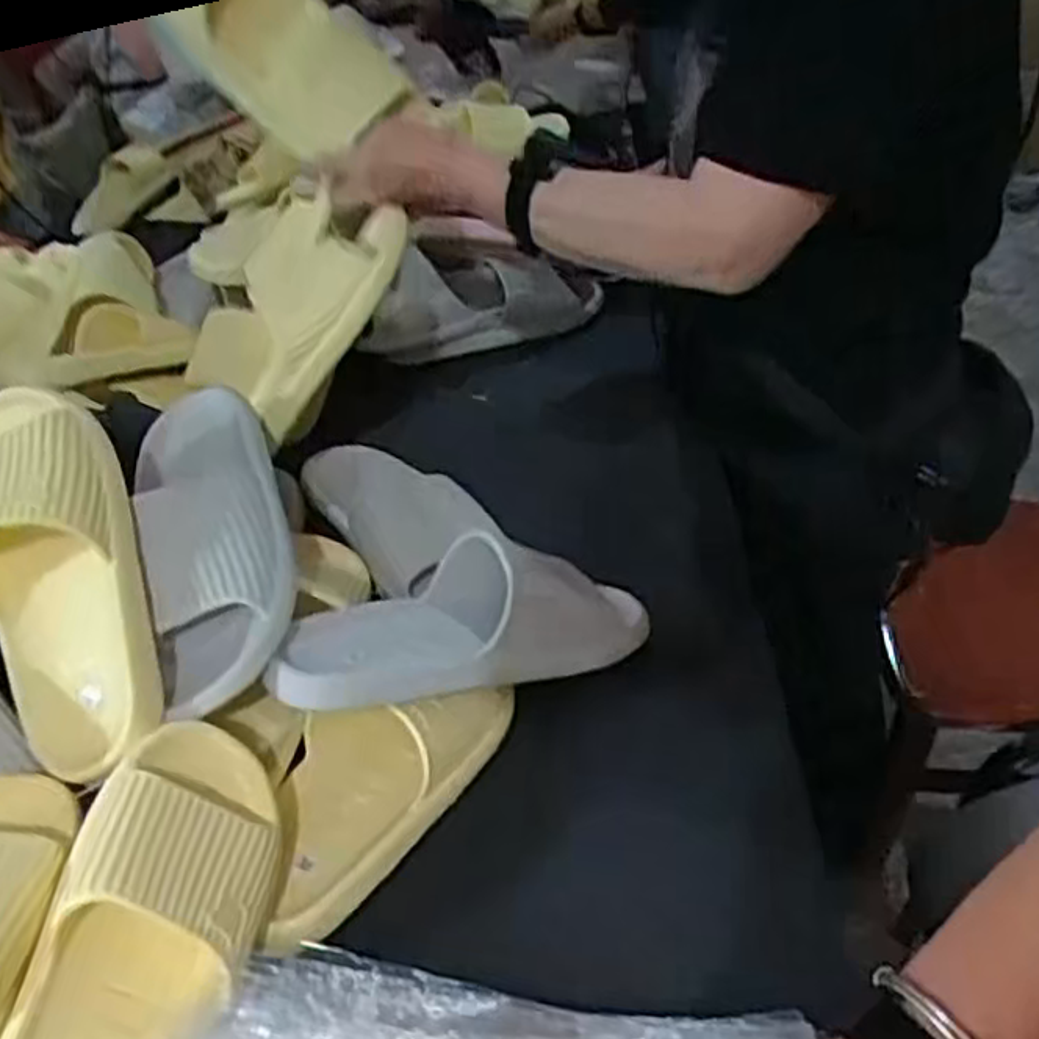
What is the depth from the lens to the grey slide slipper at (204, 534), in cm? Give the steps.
Opposite edges: (187, 395), (237, 698)
Real size across the line of sight ≈ 20.7 cm
Size in the image = √((237 - 187)² + (698 - 395)²) = 307 px
Focal length ≈ 1010 px
Depth = focal length × real size / size in the image = 1010 × 20.7 / 307 = 68.1 cm
